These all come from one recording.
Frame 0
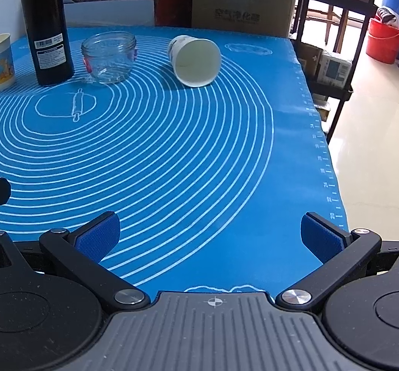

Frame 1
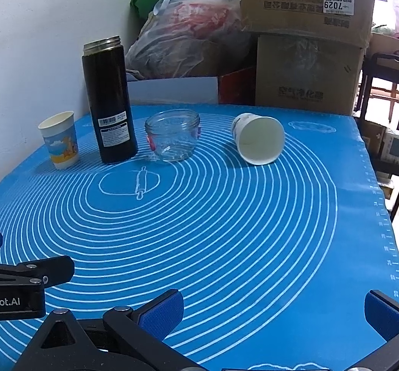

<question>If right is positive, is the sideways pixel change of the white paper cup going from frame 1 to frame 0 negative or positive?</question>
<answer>negative</answer>
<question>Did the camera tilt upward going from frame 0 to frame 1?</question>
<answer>yes</answer>
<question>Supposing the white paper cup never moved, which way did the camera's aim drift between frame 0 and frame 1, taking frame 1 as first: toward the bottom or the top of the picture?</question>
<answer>the bottom</answer>
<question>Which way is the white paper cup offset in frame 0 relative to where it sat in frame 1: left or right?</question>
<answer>left</answer>
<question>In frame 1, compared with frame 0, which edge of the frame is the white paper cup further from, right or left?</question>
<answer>left</answer>
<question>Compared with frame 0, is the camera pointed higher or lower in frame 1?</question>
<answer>higher</answer>
